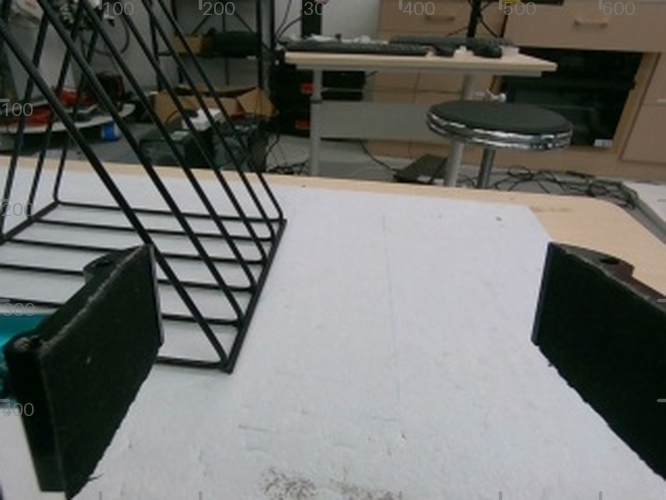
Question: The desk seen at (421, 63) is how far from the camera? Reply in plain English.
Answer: Relative to the camera, the desk seen at (421, 63) sits at a depth of 1.32 m.

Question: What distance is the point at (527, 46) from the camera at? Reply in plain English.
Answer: The point at (527, 46) is at a depth of 2.20 m.

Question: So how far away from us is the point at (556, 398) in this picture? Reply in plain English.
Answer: In this image, the depth of the point at (556, 398) is roughly 0.21 m.

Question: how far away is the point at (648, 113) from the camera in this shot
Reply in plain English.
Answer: The range from the camera to the point at (648, 113) is 2.27 m.

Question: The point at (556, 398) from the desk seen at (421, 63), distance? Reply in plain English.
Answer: The point at (556, 398) and the desk seen at (421, 63) sit about 1.27 m from each other.

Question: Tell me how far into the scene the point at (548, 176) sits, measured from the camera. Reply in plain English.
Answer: The camera sees the point at (548, 176) at a depth of 2.42 m.

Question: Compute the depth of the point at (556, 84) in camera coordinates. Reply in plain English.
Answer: The image puts the point at (556, 84) at a depth of 2.33 m.

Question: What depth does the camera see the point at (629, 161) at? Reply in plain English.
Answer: The depth at the point at (629, 161) is 2.39 m.

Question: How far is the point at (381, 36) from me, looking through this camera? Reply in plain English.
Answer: The point at (381, 36) has a depth from the camera of 2.30 m.

